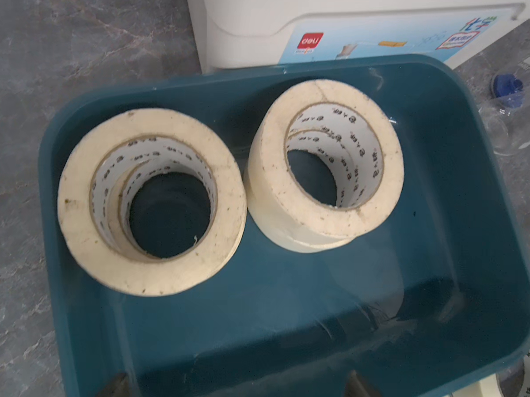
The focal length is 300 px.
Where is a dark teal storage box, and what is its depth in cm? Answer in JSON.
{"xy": [414, 306], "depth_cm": 29.0}
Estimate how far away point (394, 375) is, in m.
0.234
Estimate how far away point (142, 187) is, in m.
0.263
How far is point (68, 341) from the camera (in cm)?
17.2
